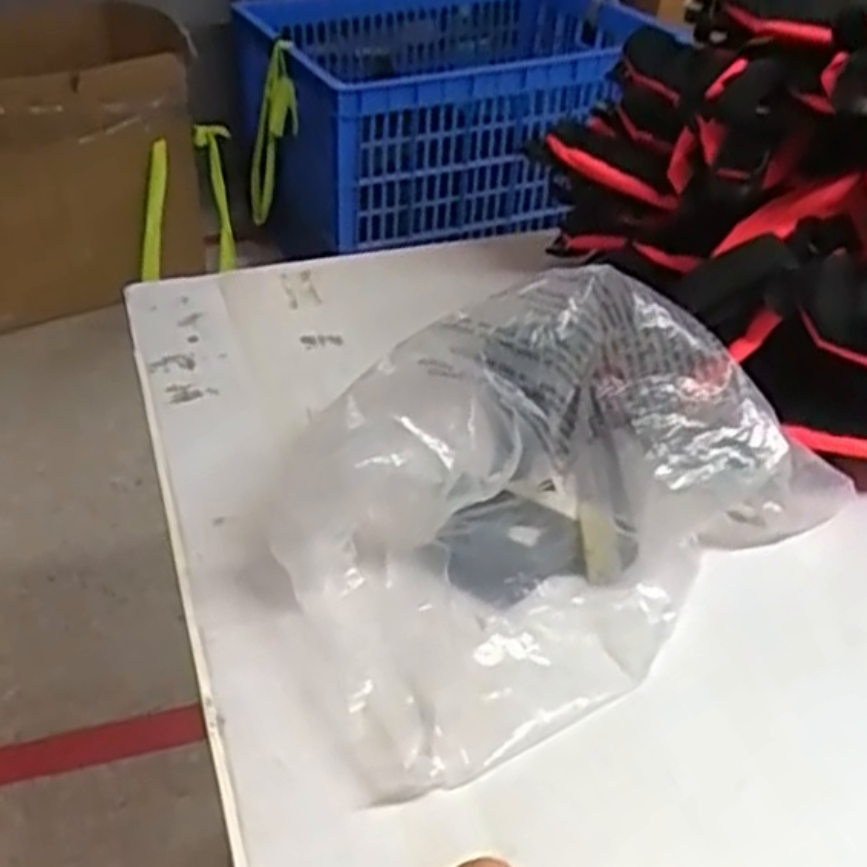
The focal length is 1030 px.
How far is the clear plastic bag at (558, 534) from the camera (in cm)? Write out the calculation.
Endpoints: (323, 707), (728, 354)
True size ≈ 28.6 cm
Apparent size = √((728 − 323)² + (707 − 354)²) = 537 px
Depth = focal length × true size / apparent size = 1030 × 28.6 / 537 = 54.9 cm
